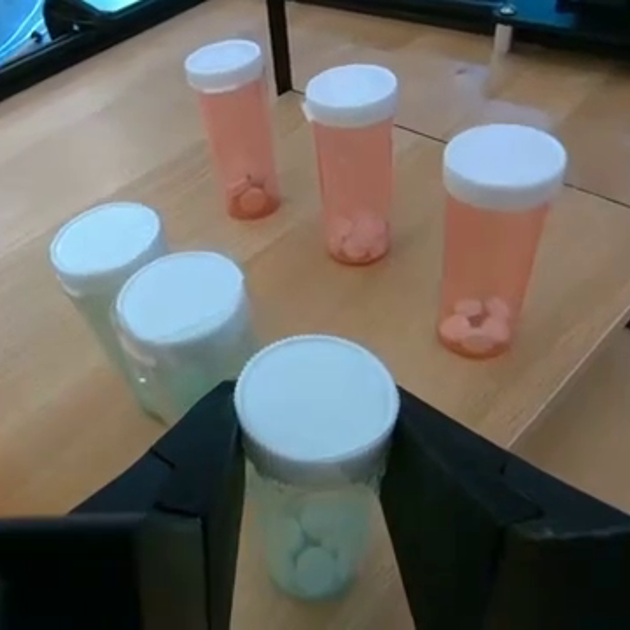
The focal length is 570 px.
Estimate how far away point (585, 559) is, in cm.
4.7
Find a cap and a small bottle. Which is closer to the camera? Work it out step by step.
Cap: pixel (354, 90), depth ≈ 16.2 cm
Small bottle: pixel (503, 158), depth ≈ 12.8 cm
Compare the depths: 12.8 < 16.2
Closer: small bottle
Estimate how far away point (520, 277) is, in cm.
14.7
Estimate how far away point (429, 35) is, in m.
0.423
